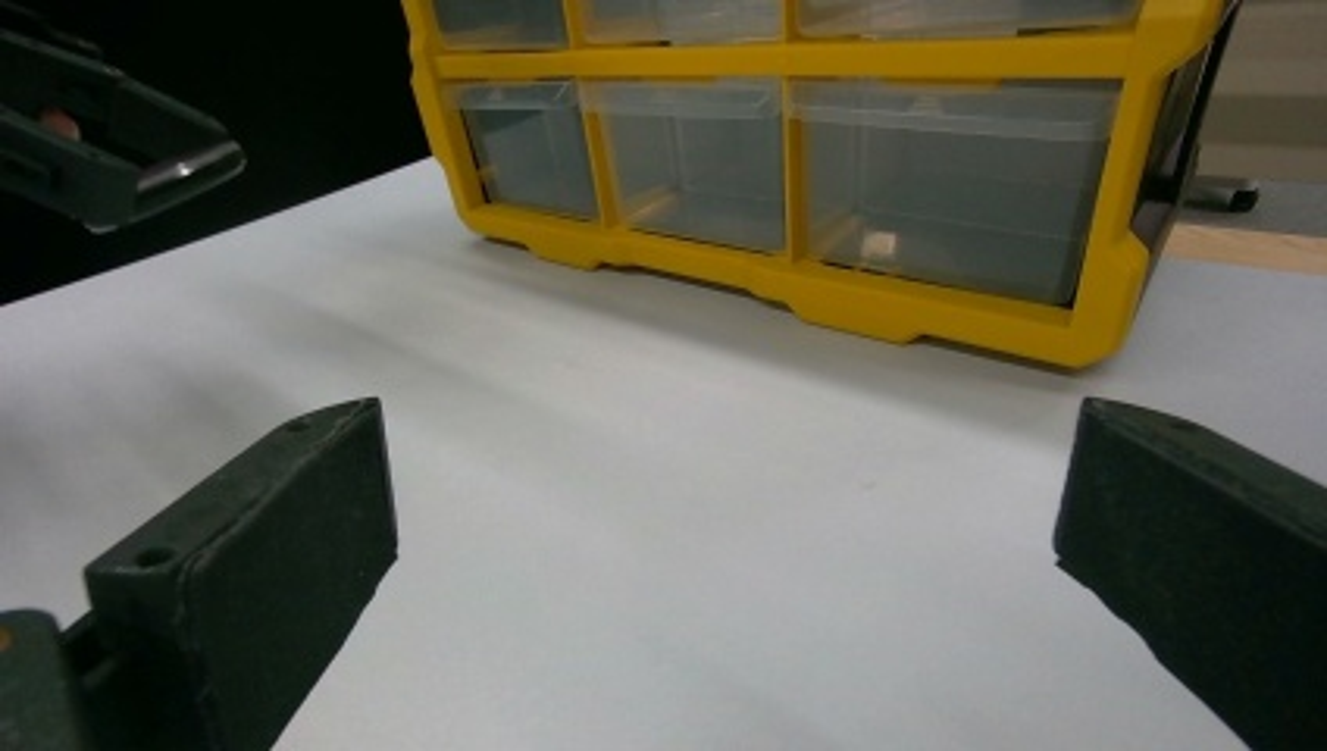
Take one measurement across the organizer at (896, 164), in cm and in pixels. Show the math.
True size: about 40.1 cm
Edge pixels: (449, 183), (1184, 183)
Apparent size = 1184 - 449 = 735 px
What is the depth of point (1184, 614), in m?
0.07
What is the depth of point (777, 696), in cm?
16.7
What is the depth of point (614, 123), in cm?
35.4
